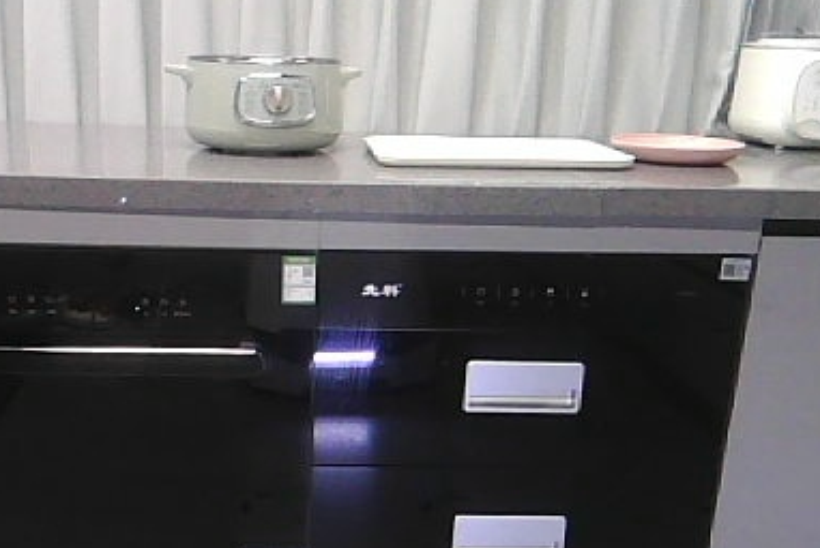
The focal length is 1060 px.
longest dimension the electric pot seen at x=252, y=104 0.23 m
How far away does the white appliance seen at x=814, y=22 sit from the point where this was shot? 1.84 m
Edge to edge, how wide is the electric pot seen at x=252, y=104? 0.13 m
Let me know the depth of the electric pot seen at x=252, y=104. 1.54 m
